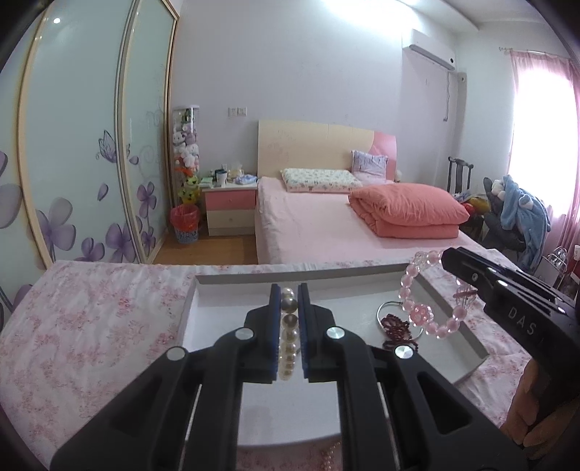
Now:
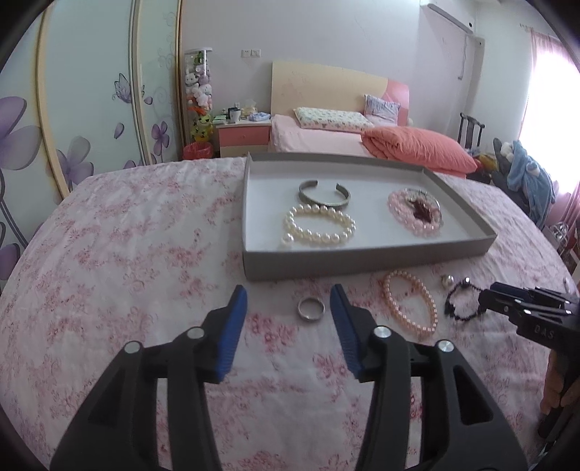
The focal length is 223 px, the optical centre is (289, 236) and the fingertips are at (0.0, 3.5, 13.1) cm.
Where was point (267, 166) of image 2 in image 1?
[214, 290]
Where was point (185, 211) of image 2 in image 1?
[129, 345]
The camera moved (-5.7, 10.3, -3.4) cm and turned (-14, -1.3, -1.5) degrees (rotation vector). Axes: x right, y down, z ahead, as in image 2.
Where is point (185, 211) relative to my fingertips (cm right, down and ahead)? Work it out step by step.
In image 1: (129, 345)
Lens distortion: too large to triangulate
Depth by eye ≈ 25.2 cm
Right of the camera ≈ -12.8 cm
Down from the camera ≈ -3.1 cm
Offset = (right, down, depth) − fingertips = (-12.8, -3.1, 25.2) − (0.0, 3.5, 13.1) = (-12.8, -6.6, 12.1) cm
Between the fingers? no
